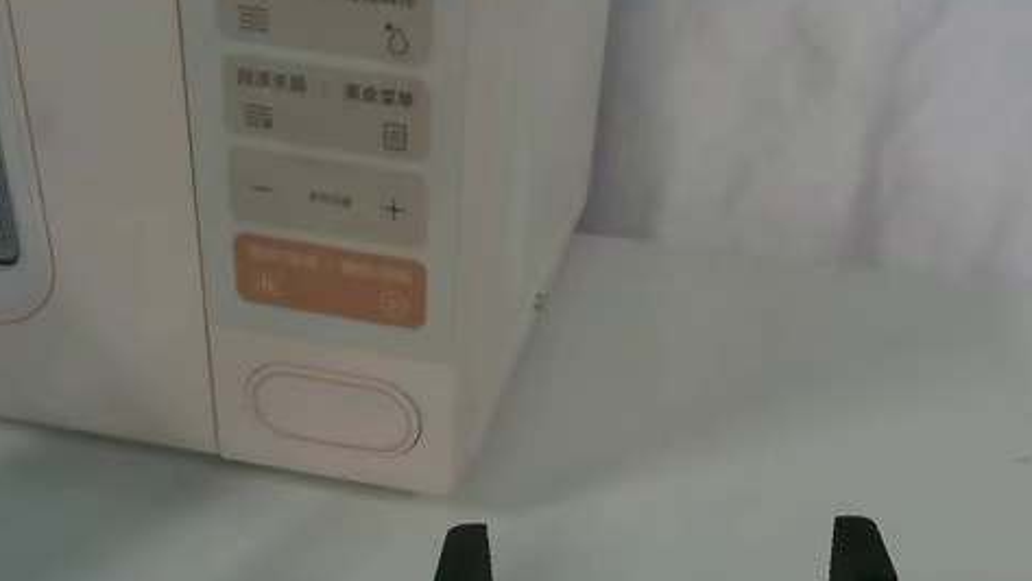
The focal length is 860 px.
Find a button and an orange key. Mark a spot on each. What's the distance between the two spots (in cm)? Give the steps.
Button: at (337, 411), depth ≈ 27.3 cm
Orange key: at (328, 282), depth ≈ 25.3 cm
Difference in the image plane ≈ 4.2 cm
Depth difference = 27.3 - 25.3 = 2.0 cm
Distance = √(difference in the image plane² + depth difference²) = √(4.2² + 2.0²) = 4.7 cm
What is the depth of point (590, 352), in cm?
40.1
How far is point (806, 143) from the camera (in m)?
0.58
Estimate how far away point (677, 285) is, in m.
0.48
